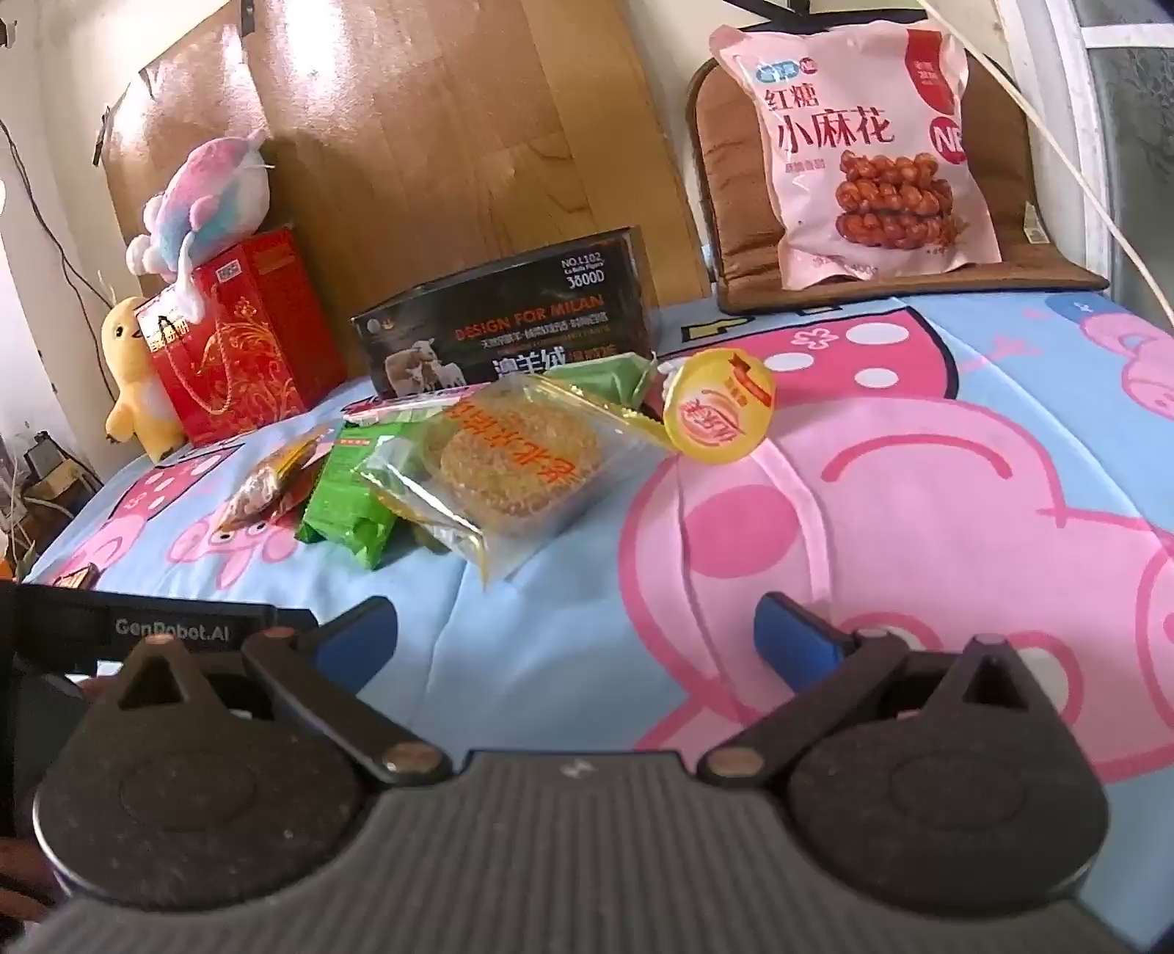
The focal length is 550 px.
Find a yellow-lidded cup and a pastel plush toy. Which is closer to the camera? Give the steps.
Yellow-lidded cup: at (723, 412), depth ~ 21.9 cm
Pastel plush toy: at (213, 199), depth ~ 40.1 cm
Comparison: 21.9 < 40.1
Closer to the camera: yellow-lidded cup
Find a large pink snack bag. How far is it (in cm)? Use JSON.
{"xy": [866, 147], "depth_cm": 32.0}
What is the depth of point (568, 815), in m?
0.048
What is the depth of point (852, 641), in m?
0.088
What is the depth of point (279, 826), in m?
0.040
